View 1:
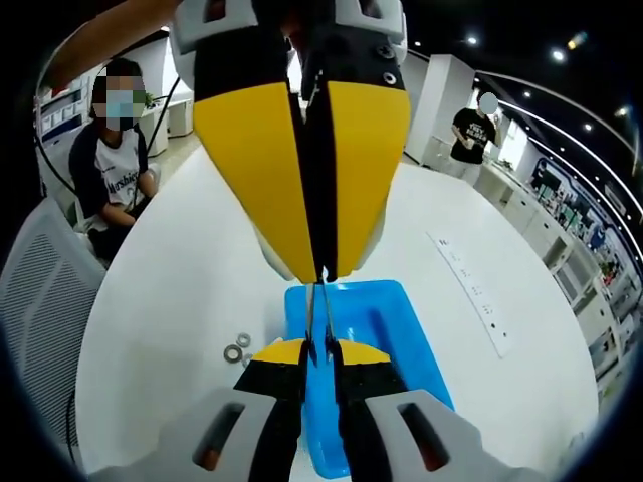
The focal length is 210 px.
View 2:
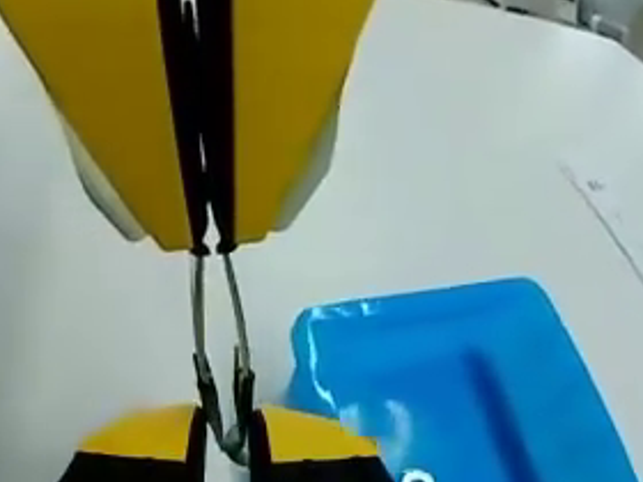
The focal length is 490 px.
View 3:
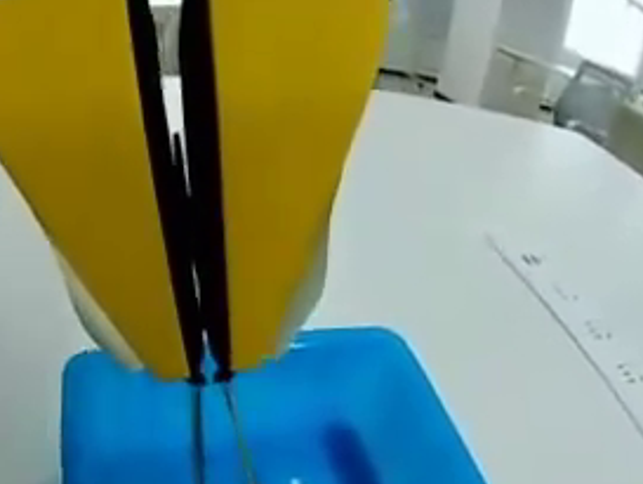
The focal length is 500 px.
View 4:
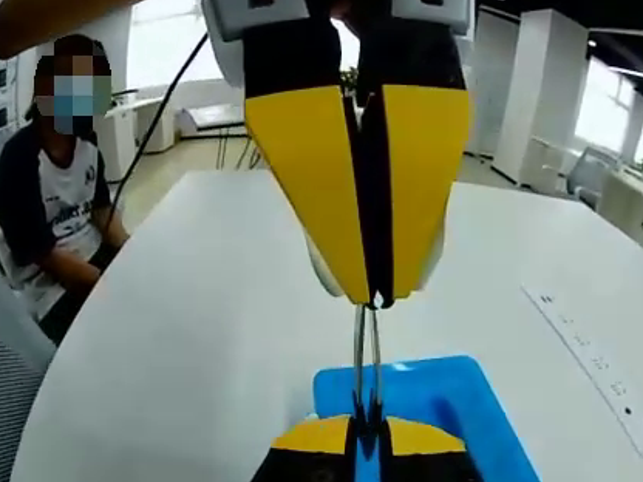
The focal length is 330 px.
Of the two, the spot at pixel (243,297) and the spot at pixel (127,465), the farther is the spot at pixel (243,297).
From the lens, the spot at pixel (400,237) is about 66 mm away.
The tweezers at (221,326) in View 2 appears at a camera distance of 226 mm.
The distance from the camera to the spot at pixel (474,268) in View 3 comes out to 352 mm.
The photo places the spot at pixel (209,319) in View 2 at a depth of 228 mm.
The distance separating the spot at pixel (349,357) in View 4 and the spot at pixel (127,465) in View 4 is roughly 217 mm.
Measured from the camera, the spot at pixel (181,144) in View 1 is 2685 mm away.
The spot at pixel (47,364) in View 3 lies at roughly 201 mm from the camera.
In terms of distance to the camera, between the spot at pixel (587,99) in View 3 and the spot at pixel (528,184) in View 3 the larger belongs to the spot at pixel (587,99) in View 3.
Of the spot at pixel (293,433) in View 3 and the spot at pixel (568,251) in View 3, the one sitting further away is the spot at pixel (568,251) in View 3.
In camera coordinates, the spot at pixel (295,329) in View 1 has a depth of 169 mm.
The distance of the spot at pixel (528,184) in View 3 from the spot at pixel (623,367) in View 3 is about 294 mm.
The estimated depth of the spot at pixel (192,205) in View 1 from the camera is 337 mm.
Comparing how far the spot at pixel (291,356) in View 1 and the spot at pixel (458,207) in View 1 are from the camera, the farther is the spot at pixel (458,207) in View 1.
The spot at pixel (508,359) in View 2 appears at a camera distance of 224 mm.
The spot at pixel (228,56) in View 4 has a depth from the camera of 72 mm.
